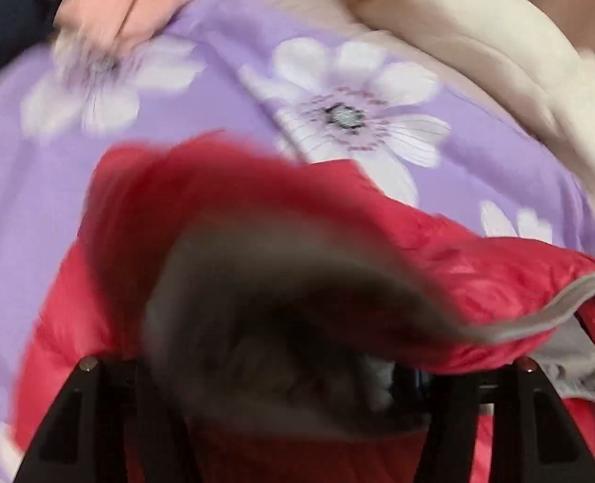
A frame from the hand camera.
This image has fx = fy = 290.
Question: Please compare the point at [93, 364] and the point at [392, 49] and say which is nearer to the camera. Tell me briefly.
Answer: The point at [93, 364] is in front.

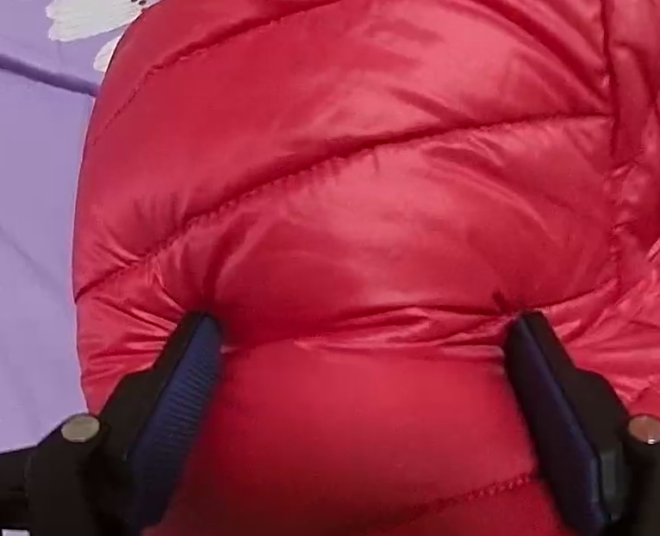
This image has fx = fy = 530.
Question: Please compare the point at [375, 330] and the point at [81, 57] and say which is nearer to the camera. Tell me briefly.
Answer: The point at [375, 330] is in front.

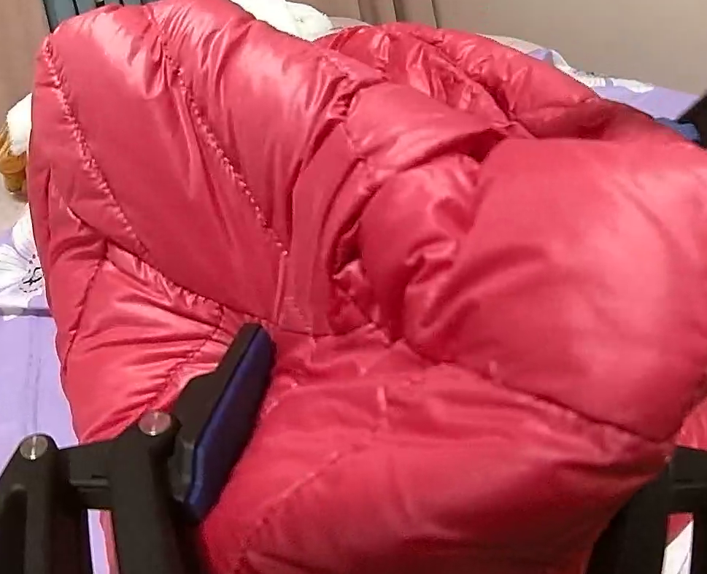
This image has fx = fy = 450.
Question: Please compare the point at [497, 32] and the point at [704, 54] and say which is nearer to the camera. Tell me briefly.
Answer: The point at [704, 54] is in front.

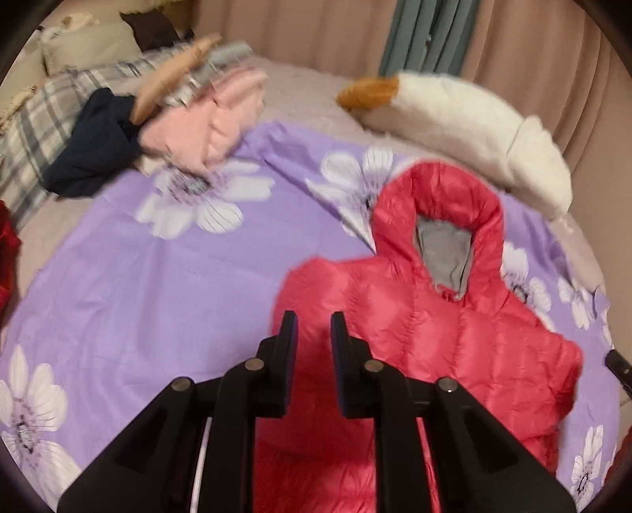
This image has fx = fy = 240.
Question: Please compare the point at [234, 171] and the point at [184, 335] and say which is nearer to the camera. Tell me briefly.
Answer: The point at [184, 335] is in front.

